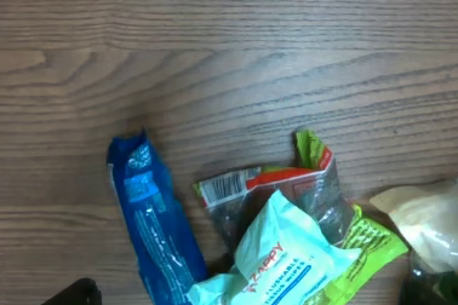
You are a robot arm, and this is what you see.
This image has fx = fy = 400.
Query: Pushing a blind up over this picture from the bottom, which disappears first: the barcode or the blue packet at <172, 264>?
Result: the blue packet
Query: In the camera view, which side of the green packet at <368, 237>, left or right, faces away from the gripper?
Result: right
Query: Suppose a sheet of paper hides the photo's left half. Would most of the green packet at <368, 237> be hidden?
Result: no
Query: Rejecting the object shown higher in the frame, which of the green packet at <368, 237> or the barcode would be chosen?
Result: the green packet
